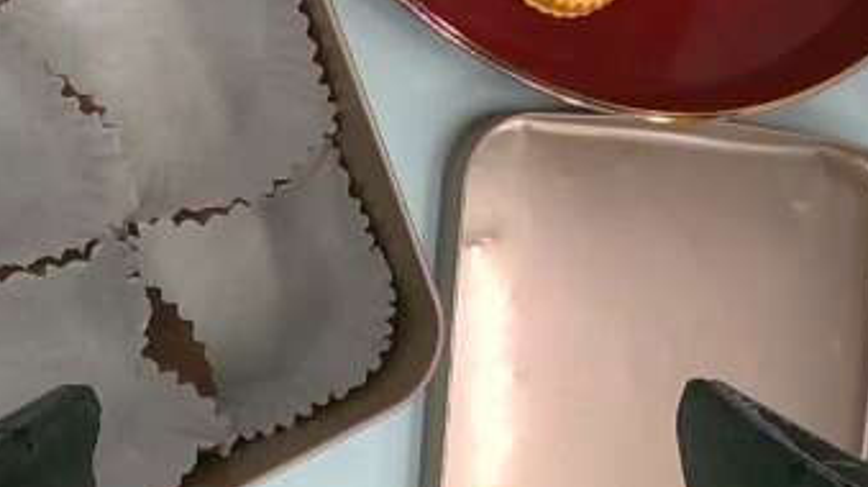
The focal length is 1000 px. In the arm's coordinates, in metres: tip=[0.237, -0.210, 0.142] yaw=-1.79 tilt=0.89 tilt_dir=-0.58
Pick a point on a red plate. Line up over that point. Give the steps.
Red plate: at (751, 8)
Spot straight below the gripper: (221, 332)
Error right in the picture ≈ 0.182 m
Error up in the picture ≈ 0.096 m
Picture right, in the arm's axes = (cos(yaw), sin(yaw)) = (cos(-1.79), sin(-1.79)) = (-0.217, -0.976)
Picture up, in the arm's axes = (-sin(yaw), cos(yaw)) = (0.976, -0.217)
Move = error right × picture right + error up × picture up = 0.182 × (-0.217, -0.976) + 0.096 × (0.976, -0.217) = (0.054, -0.198) m
Goal = tip + move = (0.237, -0.210) + (0.054, -0.198) = (0.291, -0.408) m
Distance to move = √(0.054² + (-0.198)²) = 0.205 m
Lined up already (within 0.02 m)? 0.205 ≥ 0.02, so no
